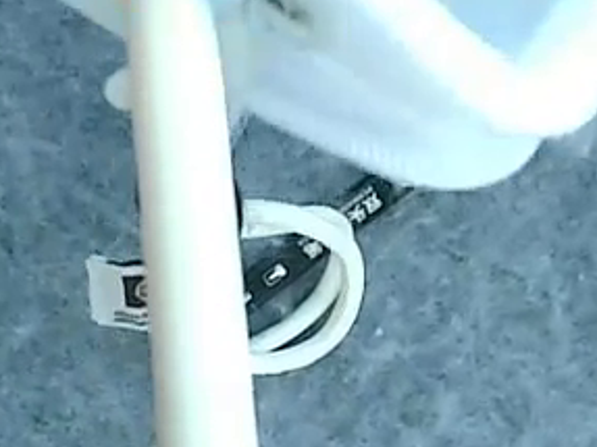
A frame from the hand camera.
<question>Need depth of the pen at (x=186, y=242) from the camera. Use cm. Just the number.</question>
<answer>12.1</answer>
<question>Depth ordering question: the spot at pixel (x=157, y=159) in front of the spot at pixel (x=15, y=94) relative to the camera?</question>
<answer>Yes.</answer>
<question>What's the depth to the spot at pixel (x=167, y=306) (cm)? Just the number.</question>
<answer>12.1</answer>
